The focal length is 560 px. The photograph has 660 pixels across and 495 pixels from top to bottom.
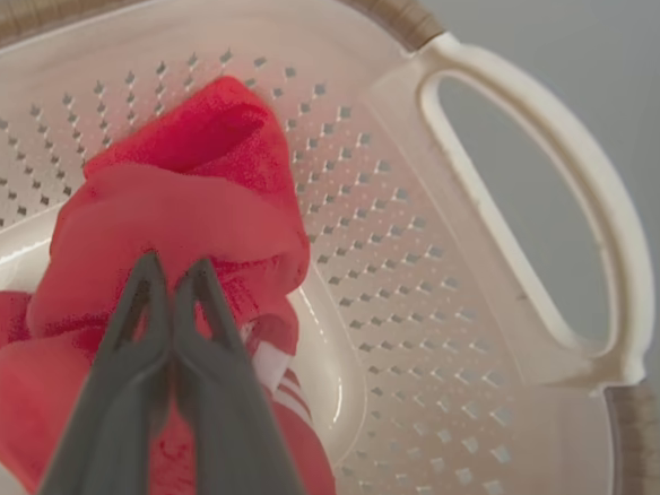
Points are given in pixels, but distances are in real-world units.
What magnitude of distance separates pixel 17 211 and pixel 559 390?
0.240 meters

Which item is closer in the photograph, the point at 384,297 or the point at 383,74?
the point at 383,74

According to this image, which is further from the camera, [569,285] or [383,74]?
[569,285]

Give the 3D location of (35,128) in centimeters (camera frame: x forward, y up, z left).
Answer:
(20.0, 4.8, 11.5)

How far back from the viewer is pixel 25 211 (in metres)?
0.255

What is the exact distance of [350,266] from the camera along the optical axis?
0.284 metres

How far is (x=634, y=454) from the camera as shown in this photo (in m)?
0.184

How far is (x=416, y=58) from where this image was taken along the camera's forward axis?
19.4cm

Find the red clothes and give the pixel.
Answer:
(190, 183)

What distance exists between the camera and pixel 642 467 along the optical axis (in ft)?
0.598

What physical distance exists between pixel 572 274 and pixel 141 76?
277 millimetres

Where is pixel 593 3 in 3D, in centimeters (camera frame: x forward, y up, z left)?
(40.6, 16.0, -16.9)

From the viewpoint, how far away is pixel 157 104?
22.7 centimetres

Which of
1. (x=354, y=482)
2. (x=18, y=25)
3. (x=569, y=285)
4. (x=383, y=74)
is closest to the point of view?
(x=18, y=25)

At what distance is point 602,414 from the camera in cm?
19.3

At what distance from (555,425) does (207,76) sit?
0.177m

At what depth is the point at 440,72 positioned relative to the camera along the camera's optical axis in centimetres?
19.1

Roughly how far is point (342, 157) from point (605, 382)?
0.406ft
